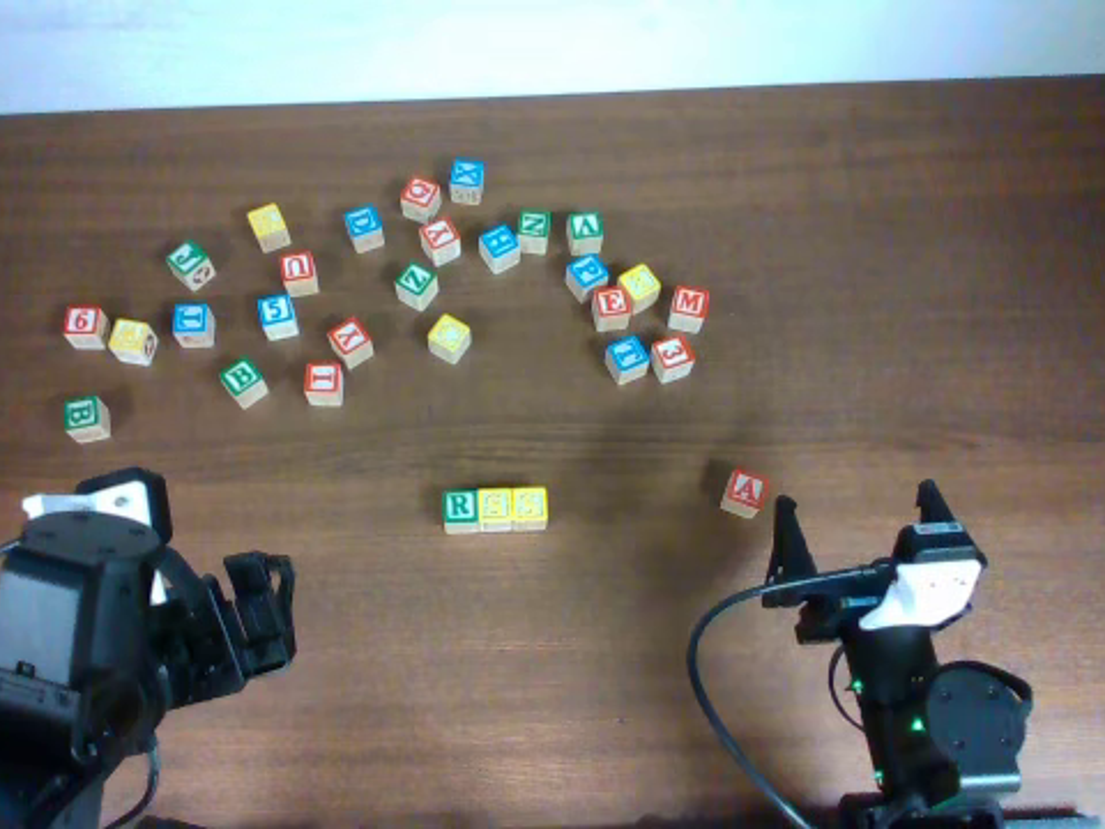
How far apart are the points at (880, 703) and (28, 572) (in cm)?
52.5
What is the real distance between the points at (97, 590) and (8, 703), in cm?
5.8
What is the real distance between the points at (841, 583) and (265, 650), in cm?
37.9
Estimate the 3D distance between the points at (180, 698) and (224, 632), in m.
0.047
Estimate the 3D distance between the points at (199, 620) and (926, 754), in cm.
42.6
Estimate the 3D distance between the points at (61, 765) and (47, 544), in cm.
8.9
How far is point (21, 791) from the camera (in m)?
0.391
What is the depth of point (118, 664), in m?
0.462
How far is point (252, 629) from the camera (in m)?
0.577
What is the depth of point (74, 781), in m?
0.418
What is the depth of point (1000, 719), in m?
0.598
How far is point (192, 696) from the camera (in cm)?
56.6
